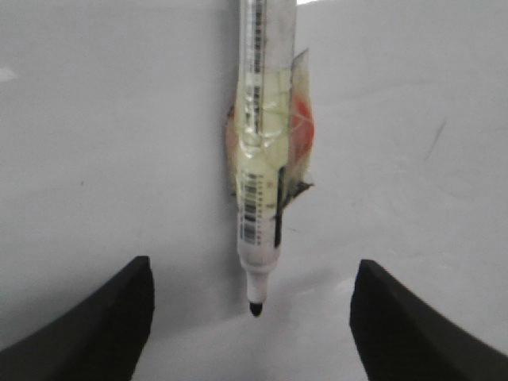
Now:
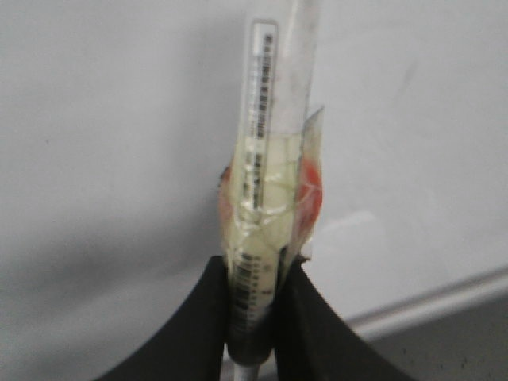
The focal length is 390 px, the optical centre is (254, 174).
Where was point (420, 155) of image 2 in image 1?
[458, 216]
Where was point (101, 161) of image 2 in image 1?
[141, 202]
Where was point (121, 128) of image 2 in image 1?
[164, 172]
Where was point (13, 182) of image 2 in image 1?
[53, 218]
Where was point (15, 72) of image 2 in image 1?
[71, 113]
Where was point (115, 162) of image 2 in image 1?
[154, 204]
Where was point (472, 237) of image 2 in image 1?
out of view
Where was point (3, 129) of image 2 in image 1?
[52, 166]
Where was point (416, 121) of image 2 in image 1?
[455, 182]
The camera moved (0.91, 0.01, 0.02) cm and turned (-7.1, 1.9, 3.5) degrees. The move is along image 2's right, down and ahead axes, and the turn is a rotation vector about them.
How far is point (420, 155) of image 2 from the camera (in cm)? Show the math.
Same point in image 1: (458, 216)
Lens distortion: small
Corrected for the turn = (458, 216) rotated by (7.1, -1.9, -3.5) degrees = (442, 155)
Parallax in x = 442 - 420 = 22 px
Pixels from centre = 442 - 254 = 188 px
Depth = (focal length × move right - pixels from centre × move ahead) / parallax = (390 × 0.91 - 188 × 0.02) / 22 = (354.9 - 3.76) / 22 = 351.14 / 22 = 16.0 cm
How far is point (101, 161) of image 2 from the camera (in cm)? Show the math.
Same point in image 1: (141, 202)
Lens distortion: small
Corrected for the turn = (141, 202) rotated by (7.1, -1.9, -3.5) degrees = (128, 161)
Parallax in x = 128 - 101 = 27 px
Pixels from centre = 128 - 254 = -126 px
Depth = (focal length × move right - pixels from centre × move ahead) / parallax = (390 × 0.91 - (-126) × 0.02) / 27 = (354.9 - (-2.52)) / 27 = 357.42 / 27 = 13.2 cm
